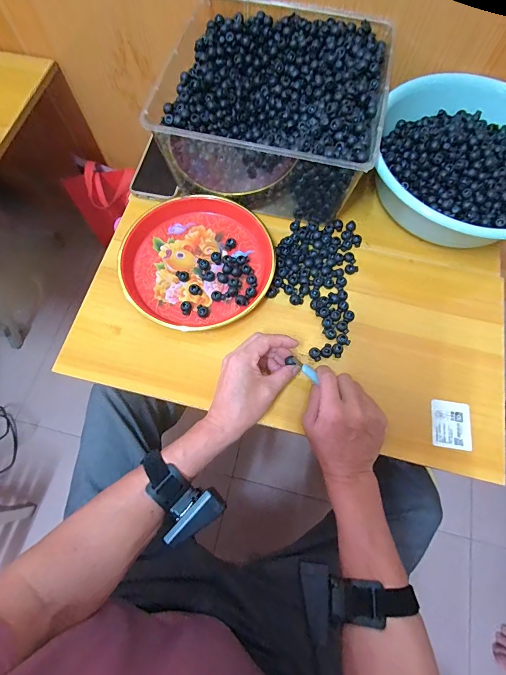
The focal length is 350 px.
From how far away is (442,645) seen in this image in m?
0.74

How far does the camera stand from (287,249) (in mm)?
510

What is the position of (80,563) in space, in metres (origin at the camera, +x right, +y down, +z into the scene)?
(-0.154, 0.201, 0.310)

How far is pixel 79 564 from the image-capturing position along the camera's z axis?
309 millimetres

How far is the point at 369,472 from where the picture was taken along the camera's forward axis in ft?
1.33

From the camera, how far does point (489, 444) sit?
0.44 meters

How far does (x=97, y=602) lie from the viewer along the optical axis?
32.1 cm

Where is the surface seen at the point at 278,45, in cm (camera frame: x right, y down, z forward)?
(3.7, -42.3, 49.6)

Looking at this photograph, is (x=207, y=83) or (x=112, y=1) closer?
(x=207, y=83)

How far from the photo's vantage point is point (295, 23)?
482 mm

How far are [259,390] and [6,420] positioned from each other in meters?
0.73

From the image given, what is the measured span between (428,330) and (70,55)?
2.573ft

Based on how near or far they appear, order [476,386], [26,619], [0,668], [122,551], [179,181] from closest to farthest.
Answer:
[0,668] → [26,619] → [122,551] → [476,386] → [179,181]

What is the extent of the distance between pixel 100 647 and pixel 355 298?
1.529 feet

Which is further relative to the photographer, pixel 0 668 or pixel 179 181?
pixel 179 181

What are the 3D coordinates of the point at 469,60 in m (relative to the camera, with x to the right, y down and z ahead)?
(0.308, -0.395, 0.490)

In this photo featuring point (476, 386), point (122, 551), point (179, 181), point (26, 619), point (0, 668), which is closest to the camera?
point (0, 668)

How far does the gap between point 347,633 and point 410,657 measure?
56mm

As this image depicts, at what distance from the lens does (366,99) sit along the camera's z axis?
450 mm

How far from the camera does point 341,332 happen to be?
18.87 inches

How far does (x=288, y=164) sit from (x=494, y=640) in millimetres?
1020

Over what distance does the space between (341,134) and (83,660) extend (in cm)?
58.2

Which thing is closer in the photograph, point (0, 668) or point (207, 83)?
point (0, 668)
